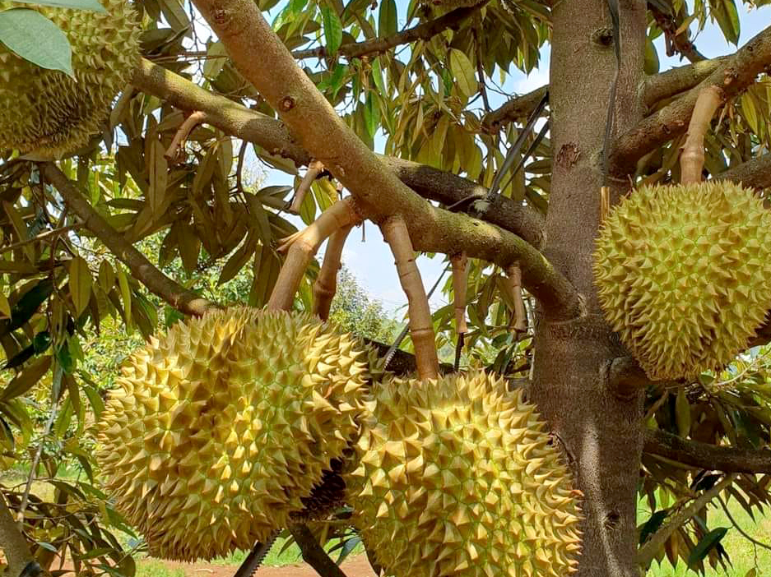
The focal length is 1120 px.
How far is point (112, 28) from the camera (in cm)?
98.6
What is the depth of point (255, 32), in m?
0.762
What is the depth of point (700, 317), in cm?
104.2
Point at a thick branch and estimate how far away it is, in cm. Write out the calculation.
Pixel: (299, 154)
Opposite edges: (132, 80), (541, 226)
Apparent size = sqrt((541 - 132)^2 + (226 - 80)^2) = 434 px
Real size ≈ 41.4 cm
Depth = focal length * real size / apparent size = 1120 * 41.4 / 434 = 106.8 cm
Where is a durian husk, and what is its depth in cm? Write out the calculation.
Pixel: (228, 428)
Opposite edges: (118, 510), (350, 338)
Apparent size = sqrt((350 - 118)^2 + (510 - 338)^2) = 289 px
Real size ≈ 23.2 cm
Depth = focal length * real size / apparent size = 1120 * 23.2 / 289 = 89.9 cm
